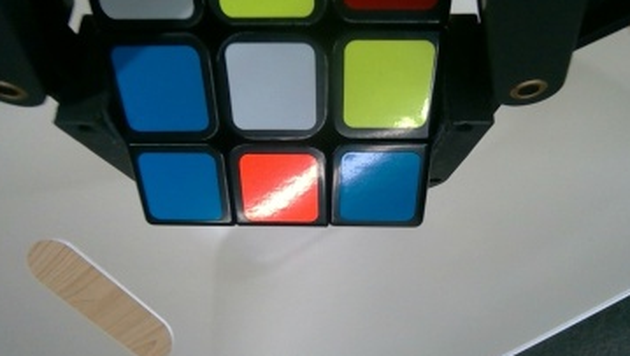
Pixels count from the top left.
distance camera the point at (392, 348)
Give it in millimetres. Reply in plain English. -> I'd say 164 mm.
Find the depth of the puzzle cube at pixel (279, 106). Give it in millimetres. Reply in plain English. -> Roughly 74 mm.
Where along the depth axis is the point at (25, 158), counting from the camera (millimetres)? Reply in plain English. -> Around 196 mm.
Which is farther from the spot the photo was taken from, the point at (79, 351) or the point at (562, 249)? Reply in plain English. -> That would be the point at (79, 351).
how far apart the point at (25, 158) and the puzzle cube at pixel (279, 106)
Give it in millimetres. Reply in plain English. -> Estimated: 184 mm.
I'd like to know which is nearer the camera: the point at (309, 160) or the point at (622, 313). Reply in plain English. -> Looks like the point at (309, 160).
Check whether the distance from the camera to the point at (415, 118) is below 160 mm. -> yes
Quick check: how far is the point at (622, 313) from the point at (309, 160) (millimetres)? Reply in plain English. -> Roughly 1411 mm in a straight line.
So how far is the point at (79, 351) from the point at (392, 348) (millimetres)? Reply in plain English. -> Somewhere around 135 mm.
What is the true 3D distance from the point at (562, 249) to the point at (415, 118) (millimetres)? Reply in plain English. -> 109 mm
